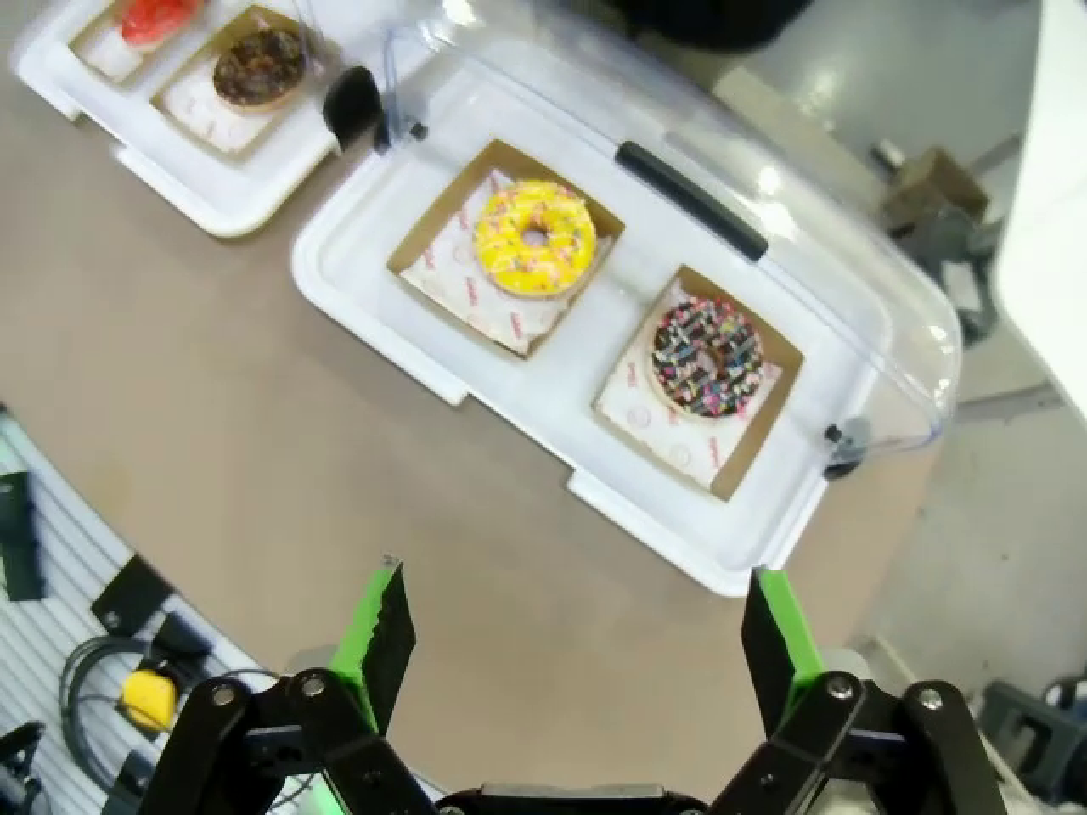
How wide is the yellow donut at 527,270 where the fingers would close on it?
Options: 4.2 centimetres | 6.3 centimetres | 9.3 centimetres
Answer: 9.3 centimetres
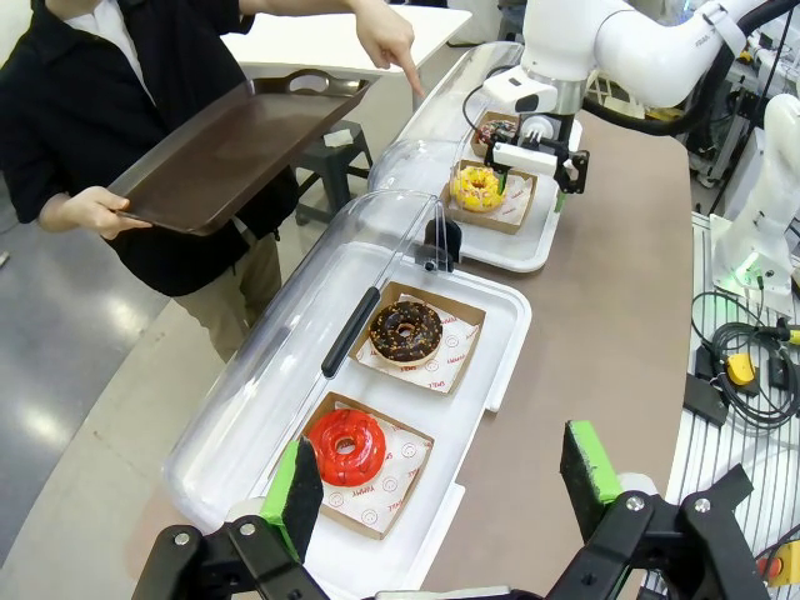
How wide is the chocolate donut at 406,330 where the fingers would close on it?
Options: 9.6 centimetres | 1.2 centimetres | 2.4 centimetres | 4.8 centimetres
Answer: 9.6 centimetres
